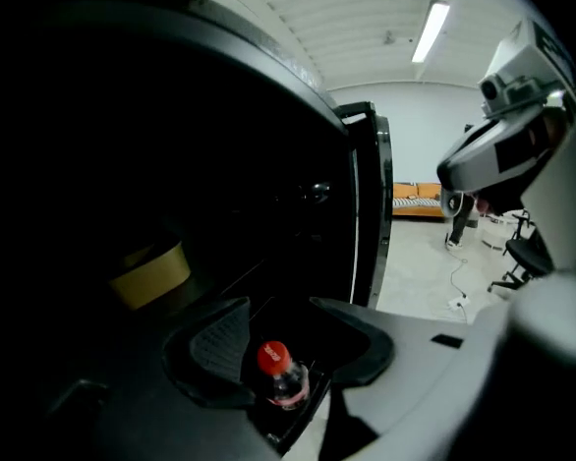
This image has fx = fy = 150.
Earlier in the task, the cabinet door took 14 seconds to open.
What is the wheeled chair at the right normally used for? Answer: Sitting on
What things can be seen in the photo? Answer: Gripper, bottle, yellow curved object, dark cabinet, robot arm, chair, ceiling light
For this image, determine the depth of the yellow round container located at (151, 272). Answer: Looks like 12 cm.
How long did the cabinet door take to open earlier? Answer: 14 seconds
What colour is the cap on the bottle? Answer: Red
